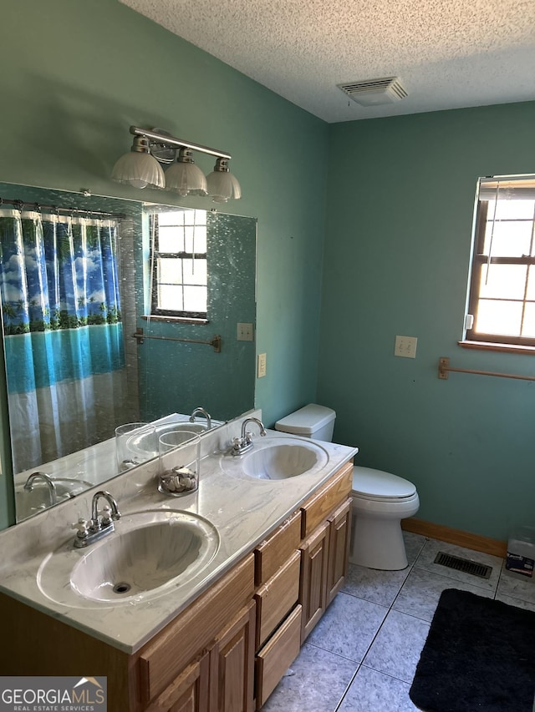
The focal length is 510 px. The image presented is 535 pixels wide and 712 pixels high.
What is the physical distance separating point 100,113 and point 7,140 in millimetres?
368

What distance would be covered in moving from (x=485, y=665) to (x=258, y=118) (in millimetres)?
2623

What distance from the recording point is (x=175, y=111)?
6.31 ft

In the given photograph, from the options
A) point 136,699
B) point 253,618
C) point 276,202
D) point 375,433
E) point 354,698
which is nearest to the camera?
point 136,699

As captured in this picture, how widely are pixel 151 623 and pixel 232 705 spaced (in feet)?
2.06

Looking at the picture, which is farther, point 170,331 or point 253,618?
point 170,331

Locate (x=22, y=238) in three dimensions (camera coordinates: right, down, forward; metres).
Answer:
(-0.70, -0.34, 1.46)

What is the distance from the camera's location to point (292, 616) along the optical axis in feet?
6.46

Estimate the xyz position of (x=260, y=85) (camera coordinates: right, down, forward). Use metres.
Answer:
(-0.03, -1.26, 2.39)

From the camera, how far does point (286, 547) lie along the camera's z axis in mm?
1868

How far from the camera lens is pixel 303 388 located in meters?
3.21

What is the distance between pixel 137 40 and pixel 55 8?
334 millimetres

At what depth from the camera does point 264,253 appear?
2.61m

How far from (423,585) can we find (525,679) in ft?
2.13

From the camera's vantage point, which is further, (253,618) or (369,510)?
(369,510)

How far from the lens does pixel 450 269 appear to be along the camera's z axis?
9.46 feet

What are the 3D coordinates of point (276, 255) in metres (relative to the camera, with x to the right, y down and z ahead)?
(0.05, -0.53, 2.71)

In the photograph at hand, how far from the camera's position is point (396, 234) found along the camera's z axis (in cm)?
300

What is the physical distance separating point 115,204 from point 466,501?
252cm

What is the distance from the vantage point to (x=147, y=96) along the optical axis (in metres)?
1.79

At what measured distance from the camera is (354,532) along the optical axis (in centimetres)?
282

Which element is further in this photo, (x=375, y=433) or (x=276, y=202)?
(x=375, y=433)

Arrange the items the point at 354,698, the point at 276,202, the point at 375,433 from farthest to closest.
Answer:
the point at 375,433 > the point at 276,202 > the point at 354,698
